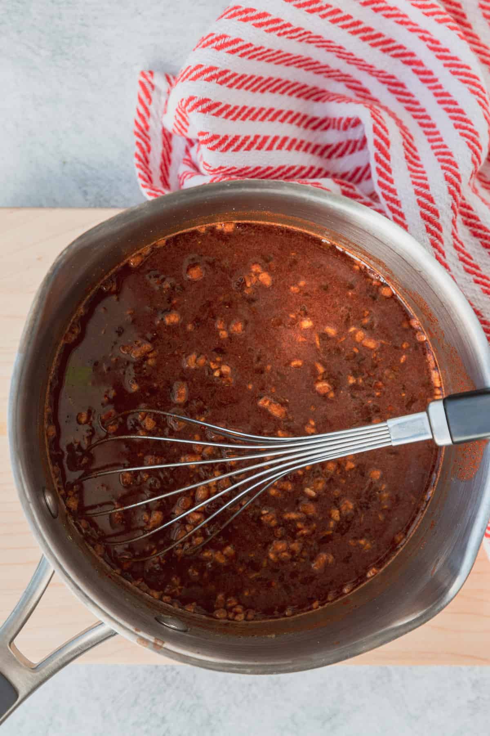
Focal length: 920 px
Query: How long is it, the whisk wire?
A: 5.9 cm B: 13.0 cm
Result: B
